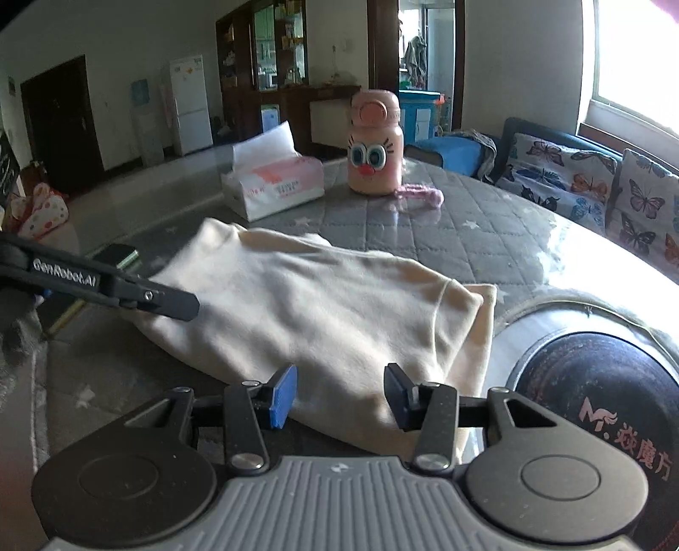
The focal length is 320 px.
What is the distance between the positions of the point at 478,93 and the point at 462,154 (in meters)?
0.75

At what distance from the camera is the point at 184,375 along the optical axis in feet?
0.66

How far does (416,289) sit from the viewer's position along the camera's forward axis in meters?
0.24

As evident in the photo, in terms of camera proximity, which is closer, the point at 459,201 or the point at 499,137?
the point at 459,201

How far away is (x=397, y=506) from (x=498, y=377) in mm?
185

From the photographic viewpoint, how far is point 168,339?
209 mm

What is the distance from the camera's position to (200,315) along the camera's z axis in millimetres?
218

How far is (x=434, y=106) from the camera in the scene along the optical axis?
9.961 ft

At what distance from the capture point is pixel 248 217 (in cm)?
37.7

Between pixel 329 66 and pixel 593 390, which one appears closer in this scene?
pixel 593 390

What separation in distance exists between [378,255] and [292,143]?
0.27 metres

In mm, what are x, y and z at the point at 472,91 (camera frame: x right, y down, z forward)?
(849, -1299, 1588)

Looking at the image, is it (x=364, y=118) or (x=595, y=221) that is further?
(x=595, y=221)

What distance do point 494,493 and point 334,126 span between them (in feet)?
9.95

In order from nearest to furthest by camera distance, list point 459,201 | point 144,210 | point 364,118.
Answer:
point 364,118 → point 459,201 → point 144,210

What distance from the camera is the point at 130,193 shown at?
2975 millimetres

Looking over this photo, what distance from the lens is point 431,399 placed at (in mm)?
84

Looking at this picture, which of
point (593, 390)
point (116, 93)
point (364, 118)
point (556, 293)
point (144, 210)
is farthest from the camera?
point (116, 93)

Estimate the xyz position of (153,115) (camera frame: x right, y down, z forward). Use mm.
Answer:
(-2631, -2504, 3330)

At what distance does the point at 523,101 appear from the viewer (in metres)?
1.37

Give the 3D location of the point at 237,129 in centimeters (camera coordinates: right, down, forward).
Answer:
(-142.9, -229.7, 379.8)

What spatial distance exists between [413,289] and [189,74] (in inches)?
180.50

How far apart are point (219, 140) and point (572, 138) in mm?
4342
